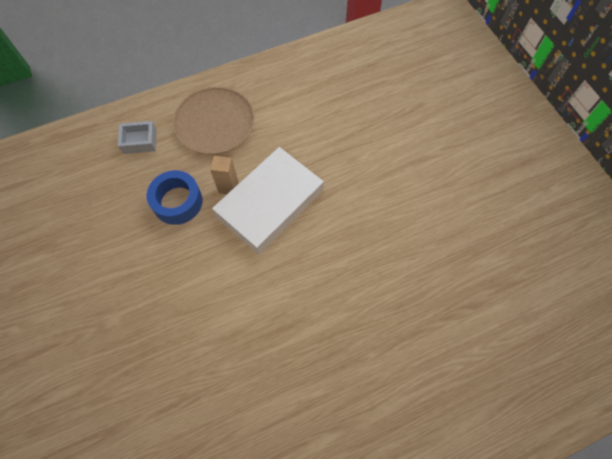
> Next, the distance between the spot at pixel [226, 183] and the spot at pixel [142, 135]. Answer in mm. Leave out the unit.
279
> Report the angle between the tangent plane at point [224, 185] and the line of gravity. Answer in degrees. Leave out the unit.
0
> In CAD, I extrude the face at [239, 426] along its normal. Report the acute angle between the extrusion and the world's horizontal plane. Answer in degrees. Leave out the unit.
90
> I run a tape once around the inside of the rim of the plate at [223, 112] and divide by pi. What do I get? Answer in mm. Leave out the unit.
191
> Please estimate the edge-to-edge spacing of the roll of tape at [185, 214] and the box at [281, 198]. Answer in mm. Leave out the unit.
41
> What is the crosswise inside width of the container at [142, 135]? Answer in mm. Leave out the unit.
48
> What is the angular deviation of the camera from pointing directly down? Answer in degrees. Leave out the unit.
23
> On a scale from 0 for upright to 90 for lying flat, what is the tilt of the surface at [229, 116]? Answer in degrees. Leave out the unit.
90
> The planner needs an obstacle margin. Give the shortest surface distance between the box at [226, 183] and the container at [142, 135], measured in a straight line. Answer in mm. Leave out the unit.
186
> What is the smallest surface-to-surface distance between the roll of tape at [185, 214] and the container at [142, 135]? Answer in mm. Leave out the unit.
98
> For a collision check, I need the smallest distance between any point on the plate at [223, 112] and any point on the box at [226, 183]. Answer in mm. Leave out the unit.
65
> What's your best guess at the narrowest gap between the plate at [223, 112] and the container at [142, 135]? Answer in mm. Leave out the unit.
46
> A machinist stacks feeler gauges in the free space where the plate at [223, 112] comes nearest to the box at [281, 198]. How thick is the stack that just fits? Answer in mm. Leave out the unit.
89
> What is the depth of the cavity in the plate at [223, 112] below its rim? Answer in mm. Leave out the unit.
14
